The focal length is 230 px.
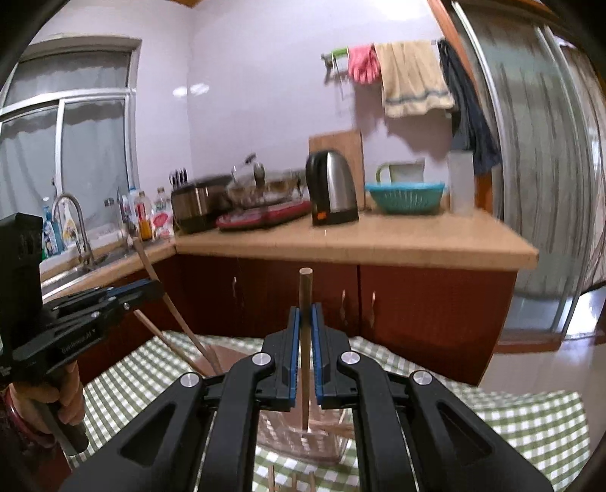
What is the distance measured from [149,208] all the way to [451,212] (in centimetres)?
138.1

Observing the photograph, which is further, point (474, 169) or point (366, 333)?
point (474, 169)

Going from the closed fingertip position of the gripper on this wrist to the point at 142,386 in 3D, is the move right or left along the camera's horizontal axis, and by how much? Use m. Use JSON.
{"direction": "left", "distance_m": 0.346}

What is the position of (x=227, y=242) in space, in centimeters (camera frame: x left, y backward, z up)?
(23.5, -67.7, 4.0)

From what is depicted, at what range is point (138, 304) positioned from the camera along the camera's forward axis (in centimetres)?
14.3

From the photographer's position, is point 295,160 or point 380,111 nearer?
point 380,111

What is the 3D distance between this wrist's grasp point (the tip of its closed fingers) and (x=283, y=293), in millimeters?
513

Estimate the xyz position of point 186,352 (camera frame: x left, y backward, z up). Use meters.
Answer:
(0.281, -0.469, -0.231)

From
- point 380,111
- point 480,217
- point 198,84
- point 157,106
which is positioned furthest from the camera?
point 198,84

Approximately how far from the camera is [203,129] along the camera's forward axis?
128.6 centimetres

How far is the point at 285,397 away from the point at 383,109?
1.06 metres

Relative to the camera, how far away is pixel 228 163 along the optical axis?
127.4cm

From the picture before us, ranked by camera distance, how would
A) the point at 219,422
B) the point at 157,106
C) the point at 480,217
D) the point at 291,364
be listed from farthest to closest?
the point at 157,106
the point at 480,217
the point at 291,364
the point at 219,422

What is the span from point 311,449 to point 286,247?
0.44m

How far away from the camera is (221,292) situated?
2.542ft

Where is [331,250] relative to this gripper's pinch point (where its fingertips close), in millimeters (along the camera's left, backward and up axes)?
(-57, -372, 47)

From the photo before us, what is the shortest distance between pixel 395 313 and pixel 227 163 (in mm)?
1240

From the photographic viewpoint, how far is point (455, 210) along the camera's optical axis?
25.22 inches

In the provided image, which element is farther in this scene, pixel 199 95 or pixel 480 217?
pixel 199 95

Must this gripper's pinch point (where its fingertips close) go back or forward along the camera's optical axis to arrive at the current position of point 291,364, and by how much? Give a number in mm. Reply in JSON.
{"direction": "back", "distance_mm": 49}

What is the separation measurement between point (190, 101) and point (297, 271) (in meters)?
1.57

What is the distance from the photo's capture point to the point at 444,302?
0.43 m

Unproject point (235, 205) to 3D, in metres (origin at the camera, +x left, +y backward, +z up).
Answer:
(0.266, -0.858, 0.193)

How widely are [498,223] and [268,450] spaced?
0.77 meters

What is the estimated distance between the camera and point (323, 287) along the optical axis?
0.56m

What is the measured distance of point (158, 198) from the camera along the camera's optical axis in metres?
1.05

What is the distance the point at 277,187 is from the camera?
2.653 ft
